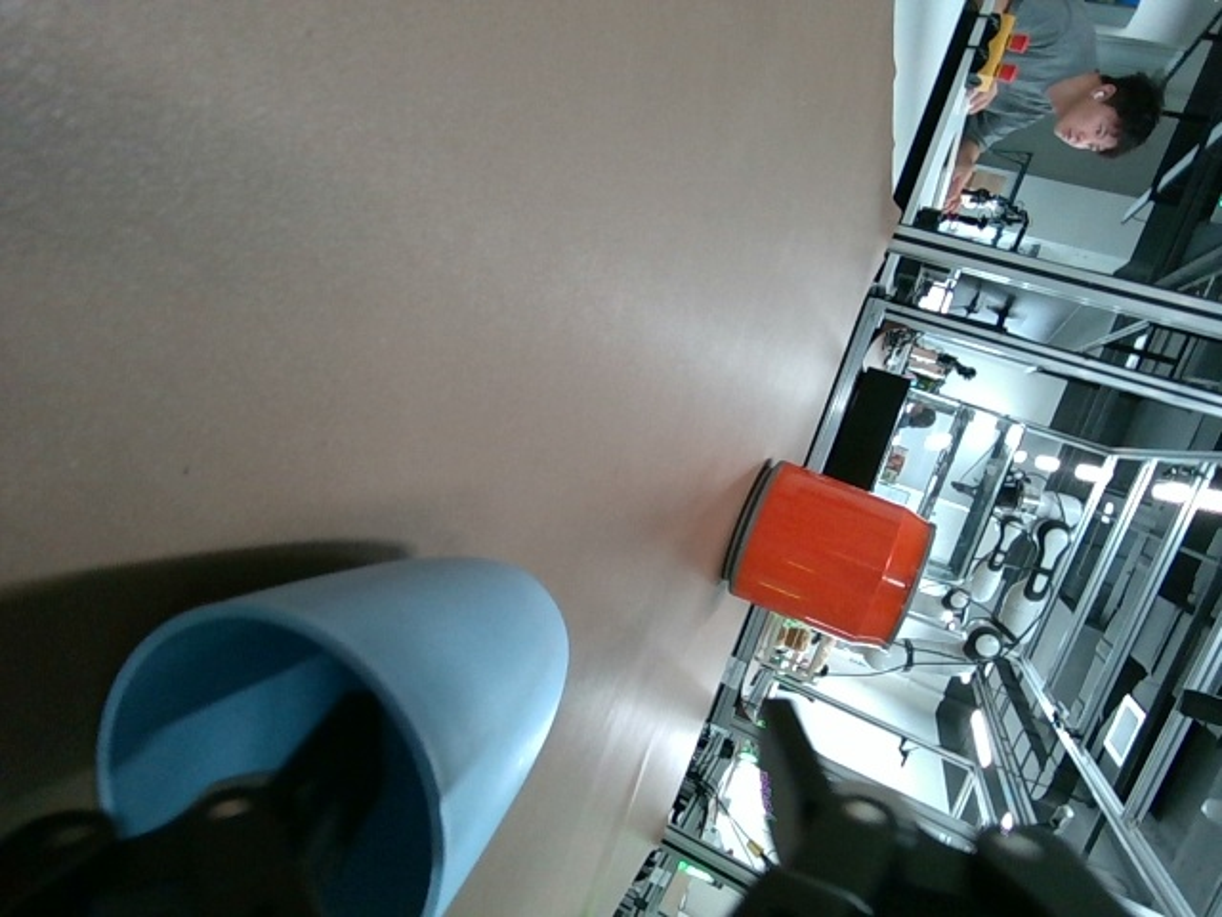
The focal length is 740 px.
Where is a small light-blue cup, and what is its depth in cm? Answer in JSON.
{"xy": [455, 640], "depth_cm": 15.6}
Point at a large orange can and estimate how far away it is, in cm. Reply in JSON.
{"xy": [825, 554], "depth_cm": 82.3}
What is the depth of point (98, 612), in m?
0.137
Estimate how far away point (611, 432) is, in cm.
36.5
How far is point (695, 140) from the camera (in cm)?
33.2
